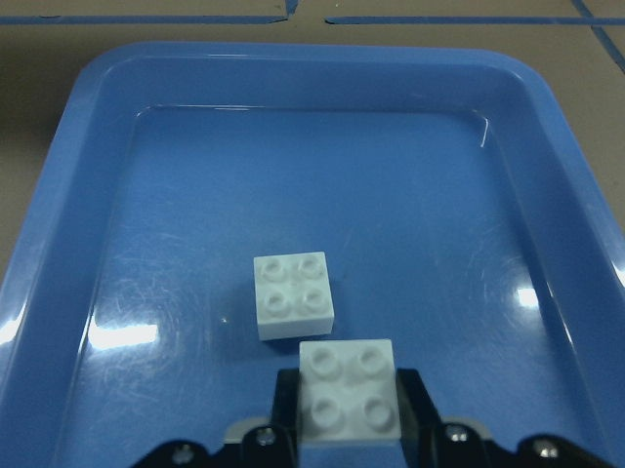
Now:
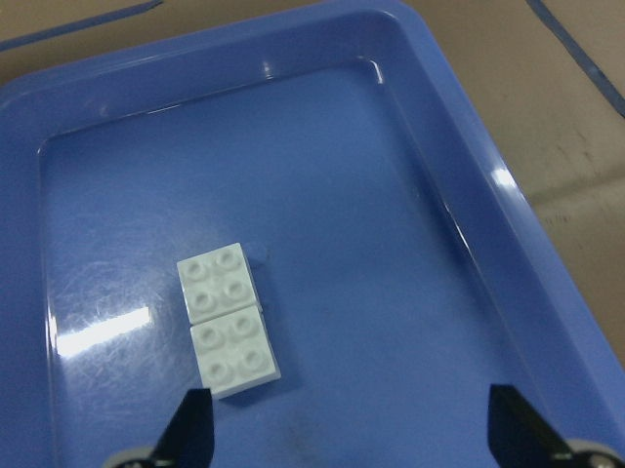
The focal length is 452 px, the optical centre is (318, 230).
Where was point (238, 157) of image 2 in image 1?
[333, 172]
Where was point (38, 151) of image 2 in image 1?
[137, 115]
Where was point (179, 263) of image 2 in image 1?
[257, 258]
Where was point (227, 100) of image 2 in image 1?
[332, 118]
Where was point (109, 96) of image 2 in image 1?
[223, 82]
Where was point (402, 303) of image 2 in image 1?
[483, 364]
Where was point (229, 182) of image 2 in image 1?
[318, 193]
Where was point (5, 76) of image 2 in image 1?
[123, 44]
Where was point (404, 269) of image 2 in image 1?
[490, 328]
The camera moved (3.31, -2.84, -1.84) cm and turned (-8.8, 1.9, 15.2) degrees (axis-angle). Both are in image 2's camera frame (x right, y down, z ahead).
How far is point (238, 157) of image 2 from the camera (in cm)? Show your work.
Match in image 1: (333, 172)
Lens distortion: small
Without the rotation = (333, 172) rotated by (8.8, -1.9, -15.2) degrees = (293, 100)
Disparity in y = 100 − 157 = -57 px
Pixels from centre = 100 − 230 = -130 px
Depth = (focal length × move down − pixels from centre × move ahead) ÷ disparity = (452 × (-2.84) − (-130) × (-1.84)) ÷ (-57) = (-1283.68 − 239.2) ÷ (-57) = -1522.88 ÷ (-57) = 26.7 cm
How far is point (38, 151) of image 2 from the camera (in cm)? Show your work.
Match in image 1: (137, 115)
Lens distortion: small
Without the rotation = (137, 115) rotated by (8.8, -1.9, -15.2) degrees = (76, 94)
Disparity in y = 94 − 151 = -57 px
Pixels from centre = 94 − 230 = -136 px
Depth = (focal length × move down − pixels from centre × move ahead) ÷ disparity = (452 × (-2.84) − (-136) × (-1.84)) ÷ (-57) = (-1283.68 − 250.24) ÷ (-57) = -1533.92 ÷ (-57) = 26.9 cm
